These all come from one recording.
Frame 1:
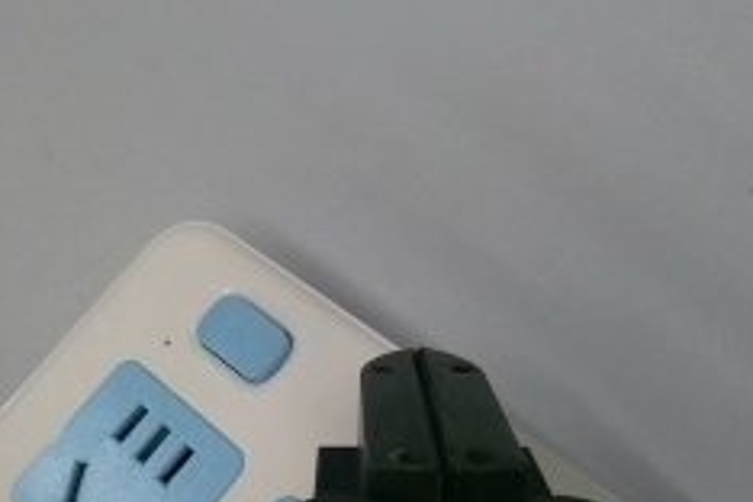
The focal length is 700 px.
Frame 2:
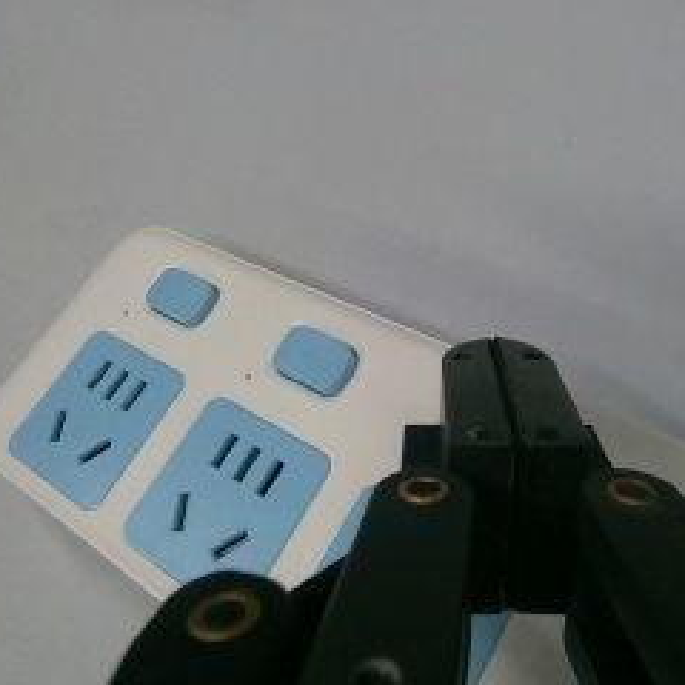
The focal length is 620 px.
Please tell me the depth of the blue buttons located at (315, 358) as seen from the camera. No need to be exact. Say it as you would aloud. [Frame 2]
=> thirteen centimetres
